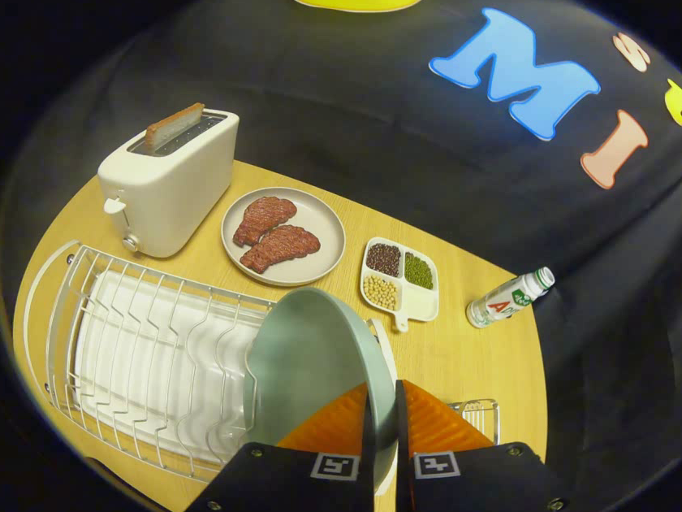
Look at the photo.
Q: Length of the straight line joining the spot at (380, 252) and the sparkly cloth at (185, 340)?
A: I can't find the sparkly cloth in this picture.
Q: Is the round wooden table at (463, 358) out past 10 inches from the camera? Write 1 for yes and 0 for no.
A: 1
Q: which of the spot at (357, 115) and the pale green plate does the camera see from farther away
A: the spot at (357, 115)
